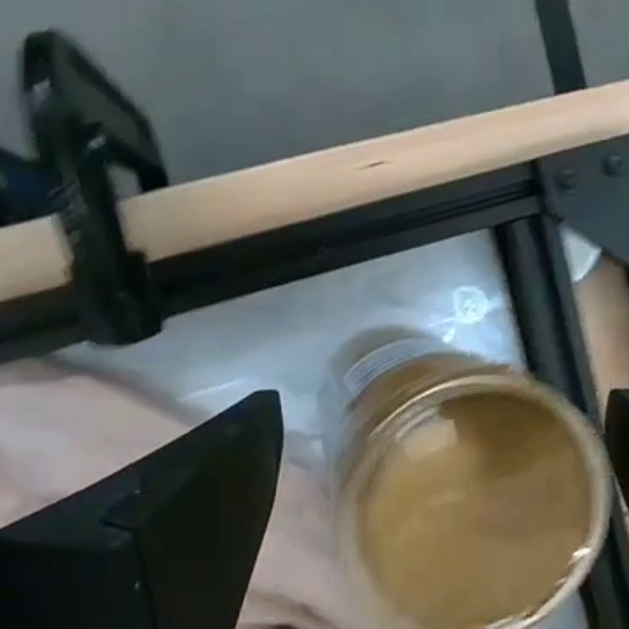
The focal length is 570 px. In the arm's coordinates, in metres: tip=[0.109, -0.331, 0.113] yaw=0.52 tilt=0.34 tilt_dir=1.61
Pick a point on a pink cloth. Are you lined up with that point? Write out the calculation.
Pink cloth: at (62, 425)
Spot straight below the gripper: (435, 397)
Offset right in the image: about -0.108 m
Offset up in the image: about -0.023 m
Image right, in the arm's axes = (cos(yaw), sin(yaw)) = (cos(0.52), sin(0.52)) = (0.868, 0.497)
Image up, in the arm's axes = (-sin(yaw), cos(yaw)) = (-0.497, 0.868)
Move = offset right * image right + offset up * image up = -0.108 * (0.868, 0.497) + (-0.023) * (-0.497, 0.868) = (-0.082, -0.074) m
Target = tip + move = (0.109, -0.331) + (-0.082, -0.074) = (0.027, -0.405) m
Length of the move = sqrt((-0.082)^2 + (-0.074)^2) = 0.110 m
Lined up (within 0.02 m)? 0.110 >= 0.02, so no
